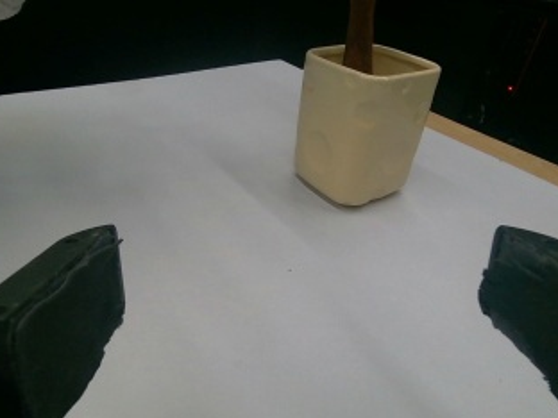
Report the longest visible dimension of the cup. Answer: That's around 137 millimetres.
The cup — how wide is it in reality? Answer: Just about 94 millimetres.
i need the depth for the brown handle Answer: Depth: 289 millimetres.
